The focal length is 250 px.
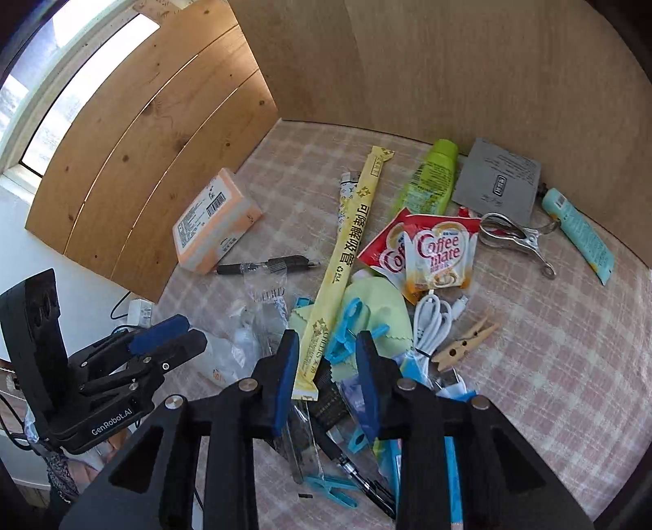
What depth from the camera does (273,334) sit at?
7.65 inches

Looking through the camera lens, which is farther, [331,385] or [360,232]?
[360,232]

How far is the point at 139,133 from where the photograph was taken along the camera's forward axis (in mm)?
227

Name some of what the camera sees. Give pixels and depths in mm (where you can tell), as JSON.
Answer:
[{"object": "metal clip", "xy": [518, 241], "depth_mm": 154}, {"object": "checked cloth", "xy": [550, 347]}, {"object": "wooden peg", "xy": [465, 343], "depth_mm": 161}, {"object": "white cable", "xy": [436, 318]}, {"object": "long yellow sachet", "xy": [346, 253], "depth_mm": 205}]

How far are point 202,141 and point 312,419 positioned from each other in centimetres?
36.6

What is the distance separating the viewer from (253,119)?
0.325m

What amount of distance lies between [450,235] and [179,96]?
0.373 meters

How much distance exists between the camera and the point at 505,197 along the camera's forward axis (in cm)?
16.9

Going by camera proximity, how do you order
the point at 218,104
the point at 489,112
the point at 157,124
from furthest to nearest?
the point at 218,104, the point at 157,124, the point at 489,112

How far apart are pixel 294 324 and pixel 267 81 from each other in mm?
336

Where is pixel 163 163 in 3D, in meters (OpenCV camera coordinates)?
(-0.226, -0.149, 0.269)

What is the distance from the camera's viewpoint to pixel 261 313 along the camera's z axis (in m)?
0.204

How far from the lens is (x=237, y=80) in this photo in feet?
0.915

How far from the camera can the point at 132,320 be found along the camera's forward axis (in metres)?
0.319

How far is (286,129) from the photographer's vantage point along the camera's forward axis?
336mm

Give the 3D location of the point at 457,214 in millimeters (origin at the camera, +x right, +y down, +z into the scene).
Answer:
(116, -51, 198)

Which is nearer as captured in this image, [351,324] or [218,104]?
[351,324]

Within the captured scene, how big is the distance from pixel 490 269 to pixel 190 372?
34.3 centimetres
